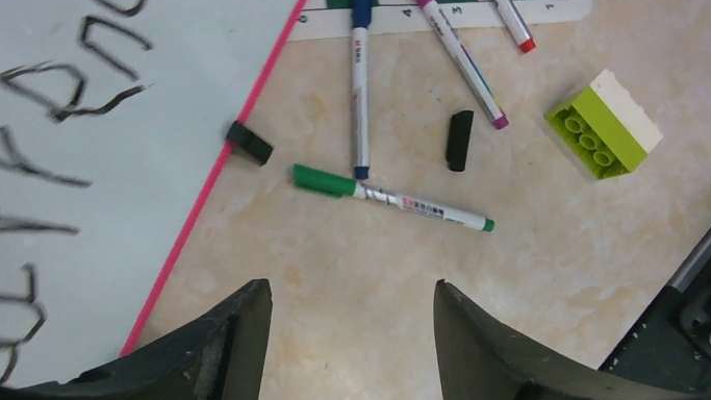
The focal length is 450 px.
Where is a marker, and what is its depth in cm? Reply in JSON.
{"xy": [313, 179], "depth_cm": 28.8}
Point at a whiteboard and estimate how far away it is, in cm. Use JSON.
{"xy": [75, 88], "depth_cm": 19.7}
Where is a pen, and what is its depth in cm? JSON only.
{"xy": [363, 75], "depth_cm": 29.6}
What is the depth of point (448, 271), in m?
0.31
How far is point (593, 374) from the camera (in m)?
0.08
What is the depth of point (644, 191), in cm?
34.0
